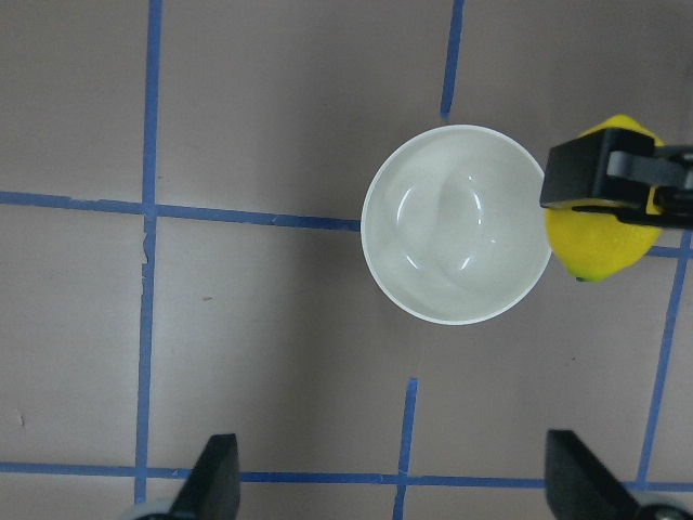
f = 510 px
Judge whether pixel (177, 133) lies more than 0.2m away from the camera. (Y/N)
Y.
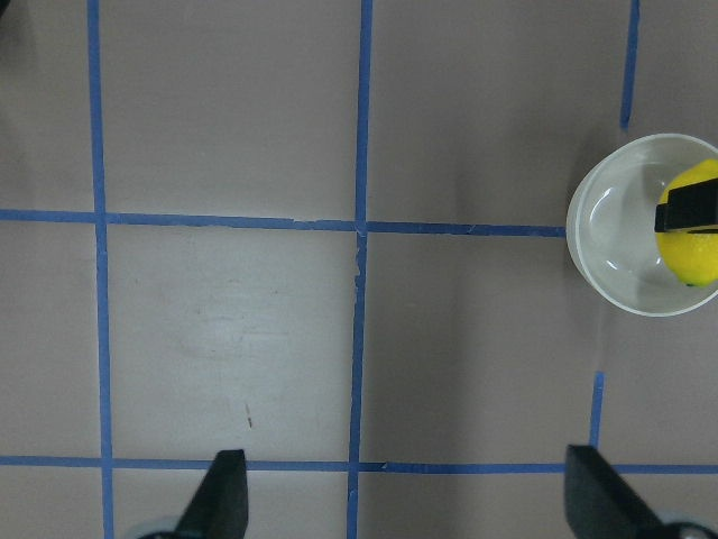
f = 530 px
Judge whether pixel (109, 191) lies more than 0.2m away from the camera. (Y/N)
Y.
